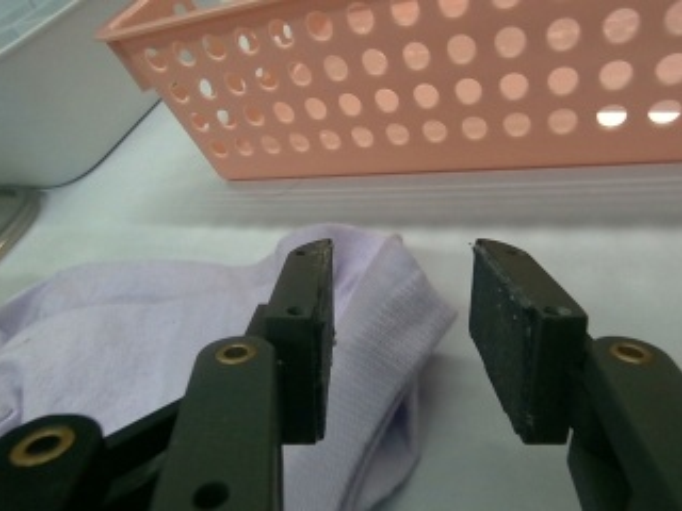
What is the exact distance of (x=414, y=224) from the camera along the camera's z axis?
177mm

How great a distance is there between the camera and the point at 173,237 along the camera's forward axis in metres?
0.227

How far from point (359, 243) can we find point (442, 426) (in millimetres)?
58

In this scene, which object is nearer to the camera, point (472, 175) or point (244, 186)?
point (472, 175)

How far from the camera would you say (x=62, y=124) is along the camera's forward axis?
0.285 metres

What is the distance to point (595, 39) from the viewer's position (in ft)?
0.423

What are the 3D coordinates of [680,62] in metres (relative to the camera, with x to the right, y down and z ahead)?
(0.098, -0.056, 0.127)

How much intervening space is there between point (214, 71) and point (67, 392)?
12.7 cm

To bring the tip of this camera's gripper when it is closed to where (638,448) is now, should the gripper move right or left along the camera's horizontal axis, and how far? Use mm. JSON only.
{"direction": "right", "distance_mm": 18}

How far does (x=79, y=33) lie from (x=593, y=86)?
0.950ft

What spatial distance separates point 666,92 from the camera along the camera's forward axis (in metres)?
0.134

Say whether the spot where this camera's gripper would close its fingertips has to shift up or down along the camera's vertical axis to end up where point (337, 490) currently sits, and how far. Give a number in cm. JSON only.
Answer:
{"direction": "down", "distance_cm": 4.2}

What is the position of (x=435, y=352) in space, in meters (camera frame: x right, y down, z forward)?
(0.028, 0.029, 0.136)

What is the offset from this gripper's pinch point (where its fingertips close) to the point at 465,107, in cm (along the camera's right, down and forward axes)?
(2.9, -5.9, 4.9)

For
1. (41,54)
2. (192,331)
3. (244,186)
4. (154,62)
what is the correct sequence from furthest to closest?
1. (41,54)
2. (244,186)
3. (154,62)
4. (192,331)

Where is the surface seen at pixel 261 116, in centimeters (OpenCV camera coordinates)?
(-3.4, -5.9, 19.9)

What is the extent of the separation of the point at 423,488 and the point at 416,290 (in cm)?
4.9

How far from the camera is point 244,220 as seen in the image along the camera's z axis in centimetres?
21.7

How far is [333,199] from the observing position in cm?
20.4

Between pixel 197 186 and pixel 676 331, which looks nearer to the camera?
pixel 676 331

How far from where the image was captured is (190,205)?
24.1 centimetres

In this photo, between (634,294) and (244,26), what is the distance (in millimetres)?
153

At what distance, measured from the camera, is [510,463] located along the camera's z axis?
0.111 meters

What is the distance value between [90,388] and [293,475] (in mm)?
91

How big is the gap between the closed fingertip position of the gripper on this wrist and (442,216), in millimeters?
71

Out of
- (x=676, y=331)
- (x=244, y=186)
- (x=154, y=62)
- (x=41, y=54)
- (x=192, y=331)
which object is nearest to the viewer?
(x=676, y=331)

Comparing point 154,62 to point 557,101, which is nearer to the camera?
point 557,101
